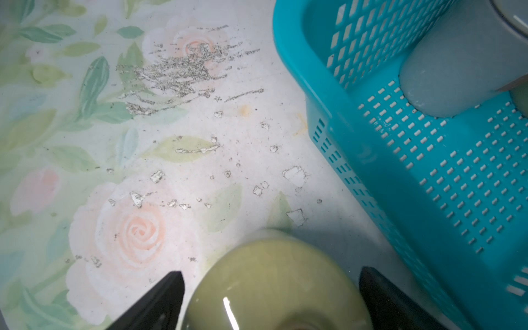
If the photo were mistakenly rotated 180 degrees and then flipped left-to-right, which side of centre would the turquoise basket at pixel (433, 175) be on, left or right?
right
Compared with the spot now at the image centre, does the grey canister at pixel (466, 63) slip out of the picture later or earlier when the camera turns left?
earlier
